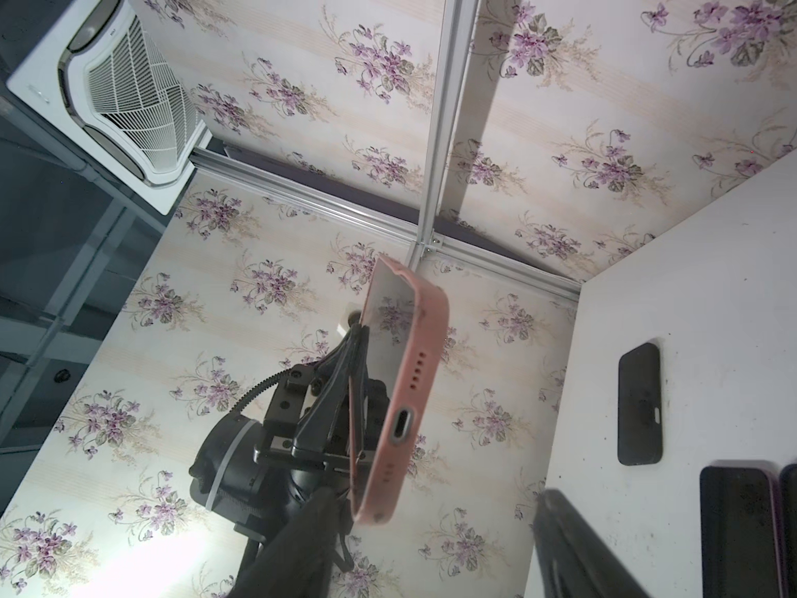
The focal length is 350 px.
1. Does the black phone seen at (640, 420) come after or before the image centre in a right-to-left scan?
before
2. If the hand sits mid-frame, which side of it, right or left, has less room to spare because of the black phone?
right
